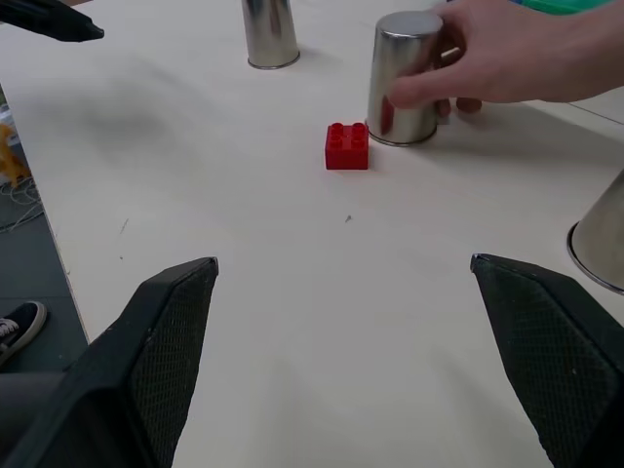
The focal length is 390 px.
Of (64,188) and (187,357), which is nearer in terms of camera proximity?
(187,357)

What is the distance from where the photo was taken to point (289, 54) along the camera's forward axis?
423mm

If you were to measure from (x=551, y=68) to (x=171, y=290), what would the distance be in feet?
0.833

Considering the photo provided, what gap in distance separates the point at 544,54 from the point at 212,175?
0.236 metres

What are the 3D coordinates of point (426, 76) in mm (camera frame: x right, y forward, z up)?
(84, 264, 108)

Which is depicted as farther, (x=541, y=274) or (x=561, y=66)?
(x=561, y=66)

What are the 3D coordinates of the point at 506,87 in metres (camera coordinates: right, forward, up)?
(0.128, 0.241, 0.092)

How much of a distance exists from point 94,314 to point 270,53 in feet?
1.043

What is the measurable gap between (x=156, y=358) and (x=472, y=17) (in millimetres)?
292

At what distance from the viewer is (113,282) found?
0.242 meters

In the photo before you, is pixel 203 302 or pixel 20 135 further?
pixel 20 135

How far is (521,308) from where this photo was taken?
0.263 feet

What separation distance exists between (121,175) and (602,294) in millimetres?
340

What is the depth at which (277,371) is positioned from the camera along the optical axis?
0.600 feet

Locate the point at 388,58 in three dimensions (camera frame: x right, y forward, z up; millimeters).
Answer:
(60, 275, 125)

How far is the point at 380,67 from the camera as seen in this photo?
0.931ft

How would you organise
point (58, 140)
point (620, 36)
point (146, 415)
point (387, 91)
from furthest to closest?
point (58, 140) > point (387, 91) > point (620, 36) > point (146, 415)

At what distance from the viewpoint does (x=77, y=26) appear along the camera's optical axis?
30.0 cm

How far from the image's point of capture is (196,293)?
0.087 metres

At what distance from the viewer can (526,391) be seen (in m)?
0.077

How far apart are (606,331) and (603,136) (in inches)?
12.10

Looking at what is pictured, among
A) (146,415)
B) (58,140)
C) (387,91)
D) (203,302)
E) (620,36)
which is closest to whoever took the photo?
(146,415)

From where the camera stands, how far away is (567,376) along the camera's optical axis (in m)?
0.066
